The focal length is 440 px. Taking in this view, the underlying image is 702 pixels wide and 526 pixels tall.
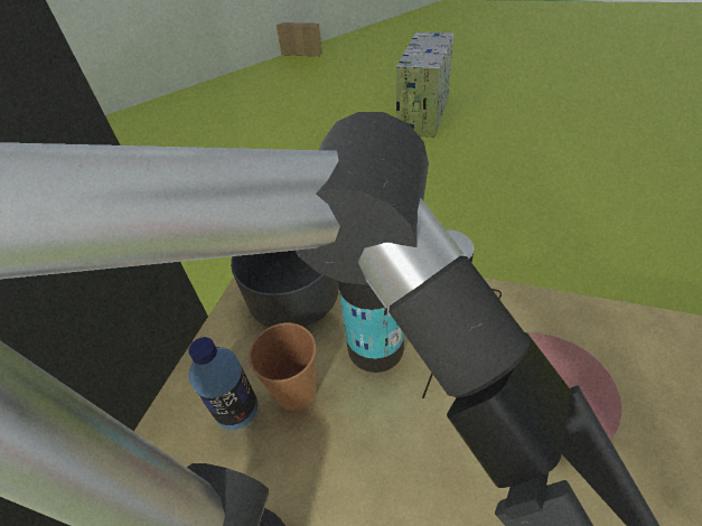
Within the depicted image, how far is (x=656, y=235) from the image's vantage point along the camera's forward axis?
185.2cm

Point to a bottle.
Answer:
(222, 384)

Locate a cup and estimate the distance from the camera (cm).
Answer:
[283, 362], 64.3 cm

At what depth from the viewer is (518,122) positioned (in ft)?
8.355

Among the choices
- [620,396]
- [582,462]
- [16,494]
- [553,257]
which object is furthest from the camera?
[553,257]

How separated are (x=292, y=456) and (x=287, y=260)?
1.178 feet

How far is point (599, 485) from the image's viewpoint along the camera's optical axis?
0.309 m

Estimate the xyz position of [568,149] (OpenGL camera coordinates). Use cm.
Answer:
(115.8, 60.9, -232.6)

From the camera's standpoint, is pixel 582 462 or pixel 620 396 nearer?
pixel 582 462

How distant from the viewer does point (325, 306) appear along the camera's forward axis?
0.722m

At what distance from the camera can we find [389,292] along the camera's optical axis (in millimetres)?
271

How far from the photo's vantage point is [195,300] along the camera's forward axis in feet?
3.778

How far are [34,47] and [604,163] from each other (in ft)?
7.773

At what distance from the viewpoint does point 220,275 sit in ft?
6.161

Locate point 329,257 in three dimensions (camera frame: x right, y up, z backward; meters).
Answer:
(-0.014, 0.003, -0.284)

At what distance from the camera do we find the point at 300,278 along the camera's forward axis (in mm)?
793

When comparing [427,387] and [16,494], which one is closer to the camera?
[16,494]

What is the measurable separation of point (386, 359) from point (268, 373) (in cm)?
17.1

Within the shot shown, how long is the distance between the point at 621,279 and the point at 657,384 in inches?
49.81
